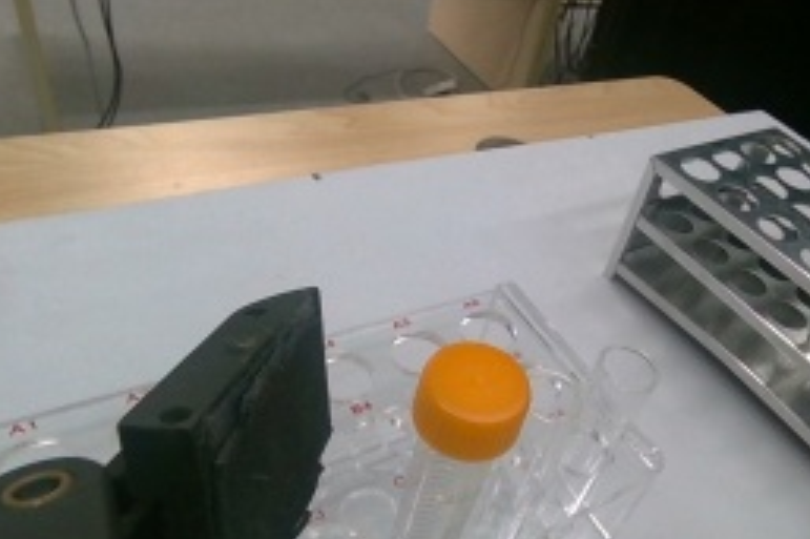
The orange cap seen at 474,392 is at a depth of 12.4 cm.
From the image, the width of the orange cap seen at 474,392 is estimated at 1.9 cm.
